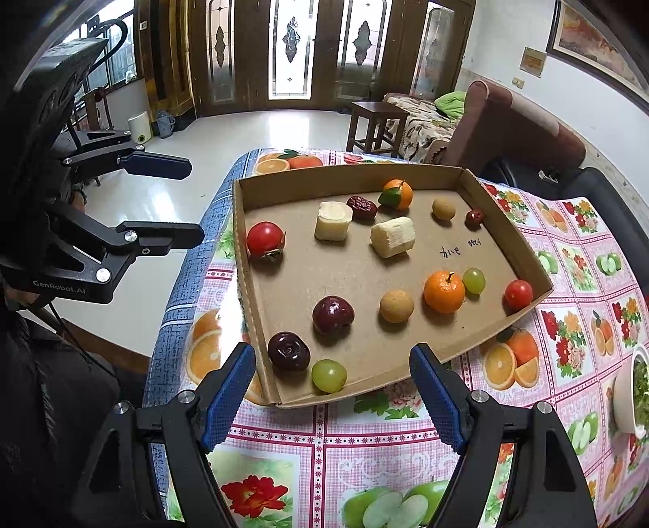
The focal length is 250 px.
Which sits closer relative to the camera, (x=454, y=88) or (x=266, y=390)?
(x=266, y=390)

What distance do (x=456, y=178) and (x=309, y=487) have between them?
0.38m

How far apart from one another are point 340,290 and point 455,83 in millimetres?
3561

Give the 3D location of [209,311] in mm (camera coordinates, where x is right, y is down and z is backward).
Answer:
(-97, 25, -183)

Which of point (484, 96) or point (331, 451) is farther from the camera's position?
point (484, 96)

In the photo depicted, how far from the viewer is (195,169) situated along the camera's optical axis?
5.417 ft

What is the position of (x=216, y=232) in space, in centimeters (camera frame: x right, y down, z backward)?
(-11.6, -4.7, -23.2)

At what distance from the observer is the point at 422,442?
0.15 metres

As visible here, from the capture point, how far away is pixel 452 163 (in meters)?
1.22

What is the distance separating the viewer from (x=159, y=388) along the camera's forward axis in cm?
14.4

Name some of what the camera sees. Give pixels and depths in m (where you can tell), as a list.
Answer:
- big tomato (265, 239): 0.194 m
- small tomato (518, 294): 0.201 m
- shallow cardboard tray (243, 252)

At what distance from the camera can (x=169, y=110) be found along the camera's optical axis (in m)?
1.90

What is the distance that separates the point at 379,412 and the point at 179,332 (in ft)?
0.54

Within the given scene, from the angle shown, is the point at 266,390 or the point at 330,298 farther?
the point at 330,298

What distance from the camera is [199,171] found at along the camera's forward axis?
1631 millimetres

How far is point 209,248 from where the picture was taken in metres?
0.22

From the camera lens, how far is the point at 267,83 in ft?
7.20

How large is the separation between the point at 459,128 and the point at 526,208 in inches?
43.67
